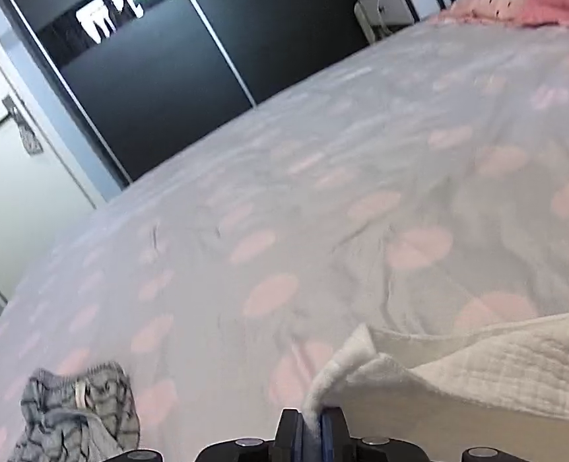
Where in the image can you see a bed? (379, 160)
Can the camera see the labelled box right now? No.
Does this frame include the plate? No.
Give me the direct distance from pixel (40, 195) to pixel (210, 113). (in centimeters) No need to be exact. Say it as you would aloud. Ninety-six centimetres.
